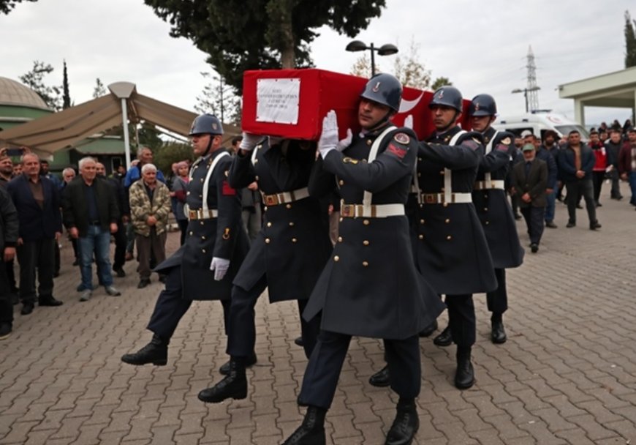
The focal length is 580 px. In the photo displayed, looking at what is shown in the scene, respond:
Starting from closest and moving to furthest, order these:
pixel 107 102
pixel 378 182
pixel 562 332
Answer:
pixel 378 182 < pixel 562 332 < pixel 107 102

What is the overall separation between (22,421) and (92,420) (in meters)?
0.51

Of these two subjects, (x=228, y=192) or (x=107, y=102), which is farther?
(x=107, y=102)

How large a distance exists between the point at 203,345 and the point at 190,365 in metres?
0.61

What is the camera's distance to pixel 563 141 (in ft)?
44.1

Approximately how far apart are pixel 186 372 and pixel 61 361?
4.64ft

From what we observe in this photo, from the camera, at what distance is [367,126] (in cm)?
335

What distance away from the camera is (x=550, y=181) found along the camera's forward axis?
12031mm

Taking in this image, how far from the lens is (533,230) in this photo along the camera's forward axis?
10.2 meters

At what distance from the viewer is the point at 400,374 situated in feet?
11.1

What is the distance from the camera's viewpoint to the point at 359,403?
4027 millimetres

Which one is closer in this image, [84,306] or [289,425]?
[289,425]

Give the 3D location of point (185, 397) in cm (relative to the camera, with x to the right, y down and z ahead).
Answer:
(-99, 130, 430)

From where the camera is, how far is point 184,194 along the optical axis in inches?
404

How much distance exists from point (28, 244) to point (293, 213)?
526 centimetres

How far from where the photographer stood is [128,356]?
4551 mm

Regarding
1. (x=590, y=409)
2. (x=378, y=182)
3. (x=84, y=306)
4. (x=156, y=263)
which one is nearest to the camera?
(x=378, y=182)

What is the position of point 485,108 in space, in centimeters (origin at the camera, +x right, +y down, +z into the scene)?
(144, -97, 493)

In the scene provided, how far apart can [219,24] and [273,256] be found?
1494 cm

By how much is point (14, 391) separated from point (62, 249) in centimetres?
994

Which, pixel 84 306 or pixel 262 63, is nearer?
pixel 84 306

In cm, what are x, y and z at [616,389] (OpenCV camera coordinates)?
(206, 115, 397)

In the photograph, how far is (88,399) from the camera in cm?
434
